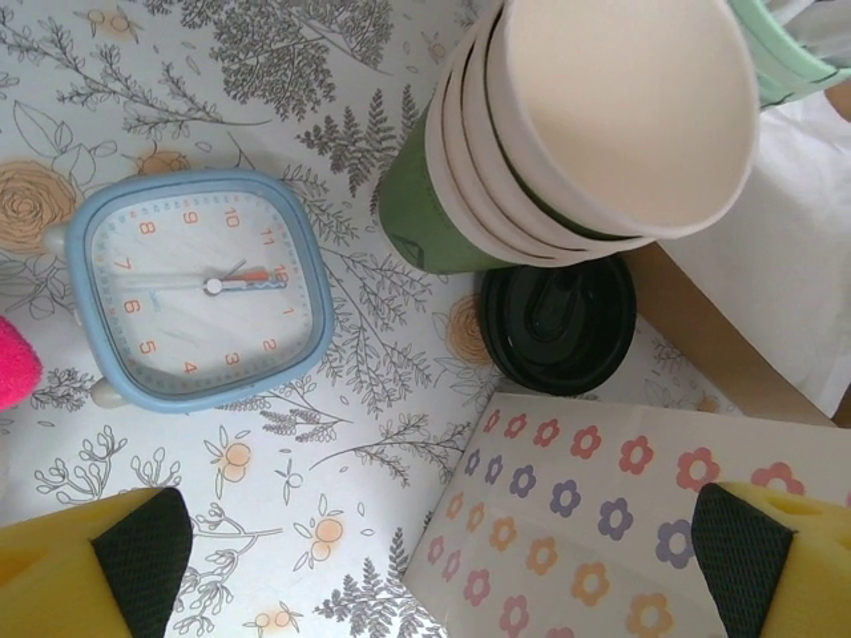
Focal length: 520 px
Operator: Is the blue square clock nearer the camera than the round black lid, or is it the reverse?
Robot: the blue square clock
